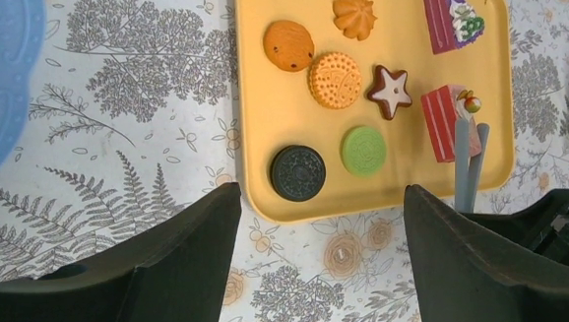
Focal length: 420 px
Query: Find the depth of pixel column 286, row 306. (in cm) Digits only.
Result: 36.0
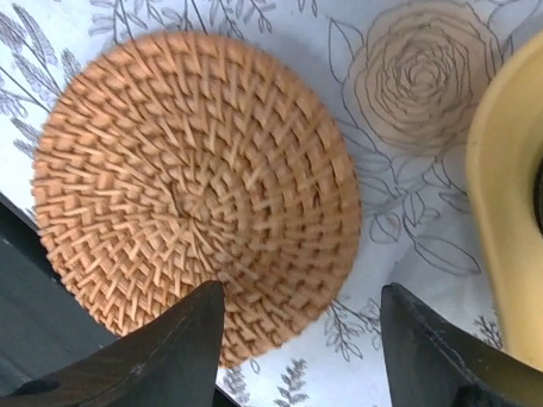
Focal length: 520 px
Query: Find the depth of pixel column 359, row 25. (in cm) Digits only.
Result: 13.4
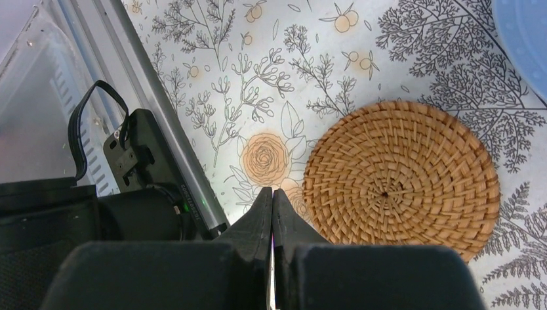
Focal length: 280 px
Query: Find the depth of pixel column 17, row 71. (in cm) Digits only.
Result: 36.5
